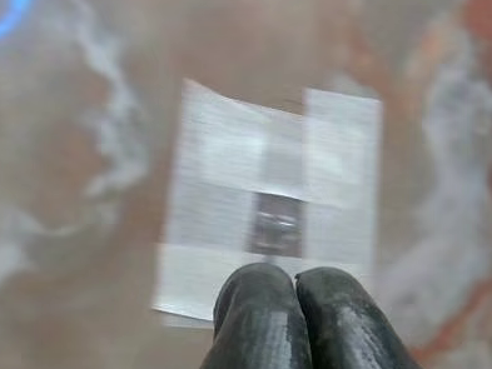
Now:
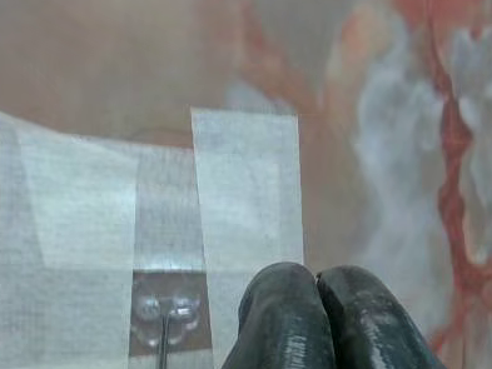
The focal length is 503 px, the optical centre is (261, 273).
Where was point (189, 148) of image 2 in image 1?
[302, 114]
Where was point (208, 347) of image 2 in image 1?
[300, 257]
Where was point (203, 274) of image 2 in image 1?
[302, 202]
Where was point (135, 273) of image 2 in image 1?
[257, 193]
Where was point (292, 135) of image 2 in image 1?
[376, 113]
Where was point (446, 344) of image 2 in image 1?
[487, 296]
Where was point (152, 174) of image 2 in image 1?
[276, 129]
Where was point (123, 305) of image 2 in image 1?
[245, 214]
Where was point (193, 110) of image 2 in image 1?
[307, 89]
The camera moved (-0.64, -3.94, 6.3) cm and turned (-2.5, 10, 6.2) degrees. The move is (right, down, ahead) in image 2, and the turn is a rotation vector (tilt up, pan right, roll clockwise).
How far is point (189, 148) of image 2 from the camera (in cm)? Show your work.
Match in image 1: (302, 114)
Lens distortion: small
Without the rotation = (302, 114) rotated by (2.5, -10, -6.2) degrees = (195, 90)
Disparity in y = 90 − 148 = -58 px
Pixels from centre = 90 − 273 = -183 px
Depth = (focal length × move down − pixels from centre × move ahead) ÷ disparity = (503 × (-3.94) − (-183) × 6.3) ÷ (-58) = (-1981.82 − (-1152.9)) ÷ (-58) = -828.92 ÷ (-58) = 14.3 cm
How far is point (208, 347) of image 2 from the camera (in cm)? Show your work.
Match in image 1: (300, 257)
Lens distortion: small
Without the rotation = (300, 257) rotated by (2.5, -10, -6.2) degrees = (209, 236)
Disparity in y = 236 − 347 = -111 px
Pixels from centre = 236 − 273 = -37 px
Depth = (focal length × move down − pixels from centre × move ahead) ÷ disparity = (503 × (-3.94) − (-37) × 6.3) ÷ (-111) = (-1981.82 − (-233.1)) ÷ (-111) = -1748.72 ÷ (-111) = 15.8 cm
